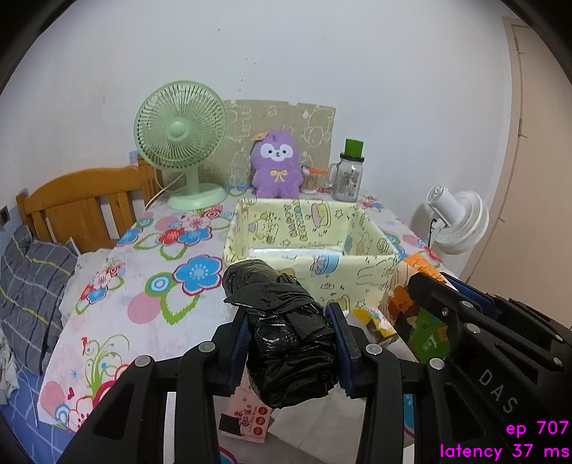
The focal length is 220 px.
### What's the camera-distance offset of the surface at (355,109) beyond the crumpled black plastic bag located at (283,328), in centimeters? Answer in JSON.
{"estimate_cm": 49.9}

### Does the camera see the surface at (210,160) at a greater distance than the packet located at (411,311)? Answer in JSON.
{"estimate": true}

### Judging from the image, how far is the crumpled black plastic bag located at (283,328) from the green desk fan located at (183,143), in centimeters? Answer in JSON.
{"estimate_cm": 45.2}

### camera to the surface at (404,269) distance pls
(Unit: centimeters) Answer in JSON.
{"estimate_cm": 13.4}

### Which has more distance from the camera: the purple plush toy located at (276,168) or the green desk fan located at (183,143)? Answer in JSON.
{"estimate": "purple plush toy"}

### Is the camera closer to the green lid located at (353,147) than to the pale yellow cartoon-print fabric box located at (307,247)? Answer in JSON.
{"estimate": false}

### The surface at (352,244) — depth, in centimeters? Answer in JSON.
{"estimate_cm": 34.6}

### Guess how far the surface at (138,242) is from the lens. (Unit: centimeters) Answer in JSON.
{"estimate_cm": 38.0}

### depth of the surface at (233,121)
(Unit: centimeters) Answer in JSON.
{"estimate_cm": 56.9}

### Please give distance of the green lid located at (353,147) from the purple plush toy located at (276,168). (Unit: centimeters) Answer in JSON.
{"estimate_cm": 22.3}

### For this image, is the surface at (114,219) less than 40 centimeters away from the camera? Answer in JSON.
{"estimate": false}

